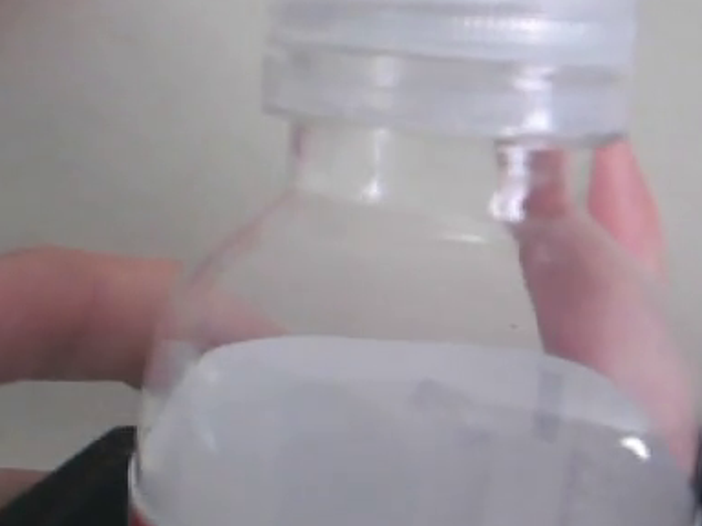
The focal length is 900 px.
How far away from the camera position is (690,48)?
0.241m

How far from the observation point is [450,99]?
0.104 m

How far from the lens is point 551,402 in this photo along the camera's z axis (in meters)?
0.095

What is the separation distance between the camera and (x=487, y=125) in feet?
0.344

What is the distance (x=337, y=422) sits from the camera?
9.2cm

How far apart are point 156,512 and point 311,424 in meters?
0.018

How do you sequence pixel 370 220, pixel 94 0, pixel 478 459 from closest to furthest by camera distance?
1. pixel 478 459
2. pixel 370 220
3. pixel 94 0

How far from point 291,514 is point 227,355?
0.068 ft

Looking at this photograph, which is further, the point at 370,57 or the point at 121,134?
the point at 121,134

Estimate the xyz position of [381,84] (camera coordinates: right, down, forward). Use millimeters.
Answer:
(4, -21, 104)

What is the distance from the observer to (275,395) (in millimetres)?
95

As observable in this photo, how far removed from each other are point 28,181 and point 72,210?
0.042 ft

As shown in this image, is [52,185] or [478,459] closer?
[478,459]

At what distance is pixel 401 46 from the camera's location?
0.337 feet

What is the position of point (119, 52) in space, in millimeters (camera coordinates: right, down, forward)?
(-58, -54, 235)

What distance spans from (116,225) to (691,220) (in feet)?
0.509

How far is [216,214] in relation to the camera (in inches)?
9.41

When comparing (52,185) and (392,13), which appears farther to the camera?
(52,185)

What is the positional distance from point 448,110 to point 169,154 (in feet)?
0.477

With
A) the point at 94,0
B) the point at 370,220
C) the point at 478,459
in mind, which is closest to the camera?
the point at 478,459

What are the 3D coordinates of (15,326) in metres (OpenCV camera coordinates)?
(-0.042, 0.008, 0.118)

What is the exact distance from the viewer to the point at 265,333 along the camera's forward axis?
0.103m
